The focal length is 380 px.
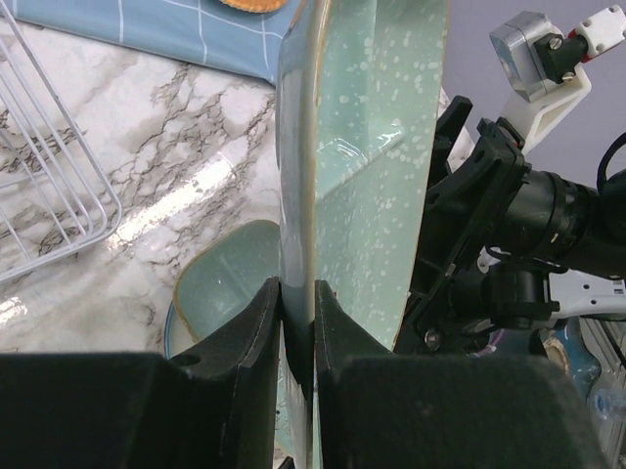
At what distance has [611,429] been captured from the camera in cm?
74.0

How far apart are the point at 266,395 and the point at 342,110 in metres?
0.13

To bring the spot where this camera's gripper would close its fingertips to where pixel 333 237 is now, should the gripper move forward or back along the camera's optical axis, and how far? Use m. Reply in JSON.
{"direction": "forward", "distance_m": 0.036}

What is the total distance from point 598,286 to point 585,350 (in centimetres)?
36.8

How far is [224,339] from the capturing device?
8.6cm

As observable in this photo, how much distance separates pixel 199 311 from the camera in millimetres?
337

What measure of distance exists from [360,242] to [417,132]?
67 millimetres

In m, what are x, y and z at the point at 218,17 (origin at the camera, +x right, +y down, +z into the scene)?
(-0.115, -0.263, 0.448)

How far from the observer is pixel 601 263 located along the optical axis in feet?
0.81

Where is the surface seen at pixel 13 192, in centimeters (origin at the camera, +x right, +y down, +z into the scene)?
(-24.9, -3.8, 31.2)

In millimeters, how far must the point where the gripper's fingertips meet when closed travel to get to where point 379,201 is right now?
84

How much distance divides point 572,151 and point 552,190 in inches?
19.90

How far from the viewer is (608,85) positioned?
56.0cm

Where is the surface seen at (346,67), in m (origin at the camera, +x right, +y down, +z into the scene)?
(0.014, -0.076, 0.169)

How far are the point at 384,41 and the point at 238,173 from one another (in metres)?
0.28

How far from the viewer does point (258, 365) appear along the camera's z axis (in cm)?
7.9

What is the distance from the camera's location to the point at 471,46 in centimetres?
64.6

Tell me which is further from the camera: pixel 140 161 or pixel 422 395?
pixel 140 161

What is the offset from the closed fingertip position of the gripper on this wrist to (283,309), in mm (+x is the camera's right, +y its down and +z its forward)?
(-4, 4, -25)

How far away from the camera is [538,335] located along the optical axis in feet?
2.17

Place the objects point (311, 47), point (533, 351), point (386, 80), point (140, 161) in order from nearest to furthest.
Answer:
1. point (311, 47)
2. point (386, 80)
3. point (140, 161)
4. point (533, 351)

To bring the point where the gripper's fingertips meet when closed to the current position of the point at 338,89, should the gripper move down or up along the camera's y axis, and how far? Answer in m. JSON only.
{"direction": "up", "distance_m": 0.086}

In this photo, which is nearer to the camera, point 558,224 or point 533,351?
point 558,224

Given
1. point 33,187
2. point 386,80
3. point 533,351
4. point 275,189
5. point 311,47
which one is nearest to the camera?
point 311,47

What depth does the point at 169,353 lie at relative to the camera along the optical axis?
1.070 ft

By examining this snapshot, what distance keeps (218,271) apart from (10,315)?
0.16 meters
